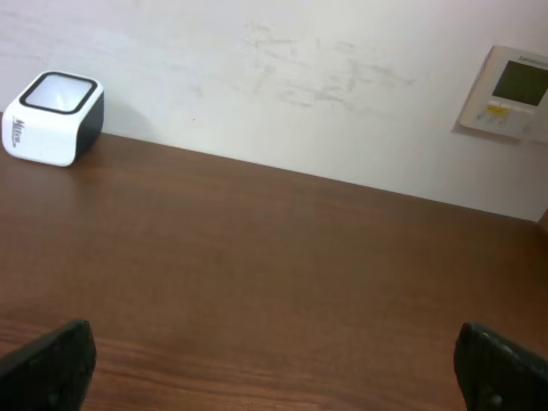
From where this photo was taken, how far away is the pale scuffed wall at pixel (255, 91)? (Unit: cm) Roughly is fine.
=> 58
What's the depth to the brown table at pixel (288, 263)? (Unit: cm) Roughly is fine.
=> 42
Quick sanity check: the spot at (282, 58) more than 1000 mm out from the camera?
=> No.
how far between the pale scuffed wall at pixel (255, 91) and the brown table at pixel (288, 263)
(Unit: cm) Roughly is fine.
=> 30
